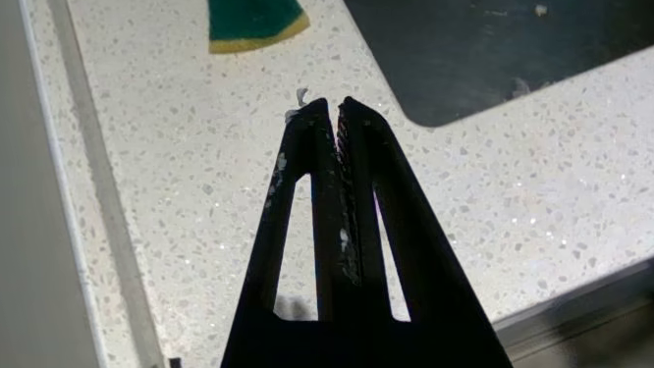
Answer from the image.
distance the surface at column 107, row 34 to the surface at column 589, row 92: 10.0 inches.
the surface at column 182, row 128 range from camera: 12.1 inches.
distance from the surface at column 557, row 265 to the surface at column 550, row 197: 1.3 inches.
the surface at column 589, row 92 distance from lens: 13.5 inches.
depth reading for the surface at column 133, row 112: 12.2 inches.
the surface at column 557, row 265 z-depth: 11.9 inches.
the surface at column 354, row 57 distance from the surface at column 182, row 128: 3.8 inches.
